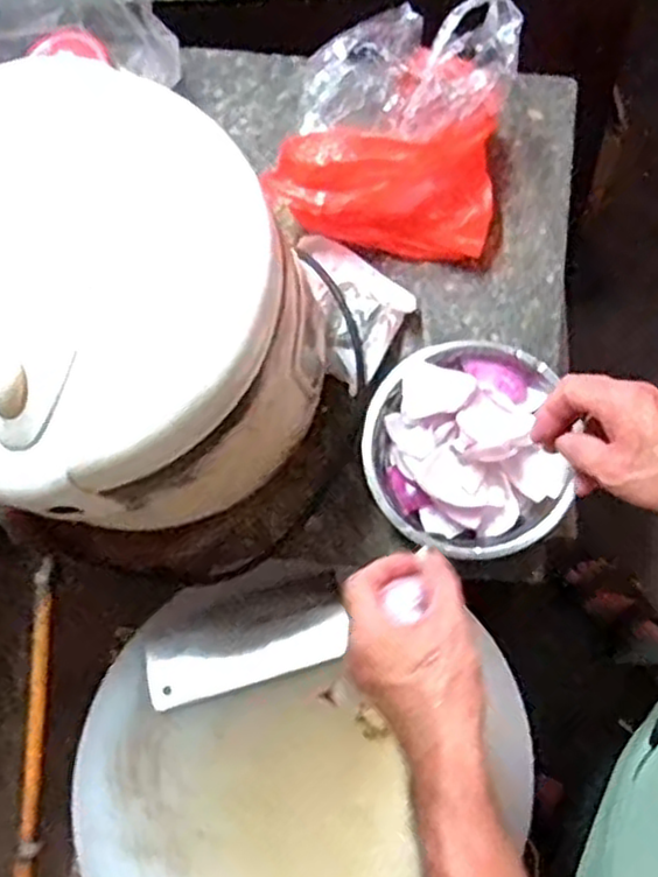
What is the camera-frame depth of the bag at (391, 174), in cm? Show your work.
Edge pixels: (260, 180), (492, 180)
Actual size parallel to the image plane ≈ 18.4 cm
Size in the image = 492 - 260 = 232 px
Focal length ≈ 820 px
Depth = focal length * actual size / size in the image = 820 * 18.4 / 232 = 65.0 cm
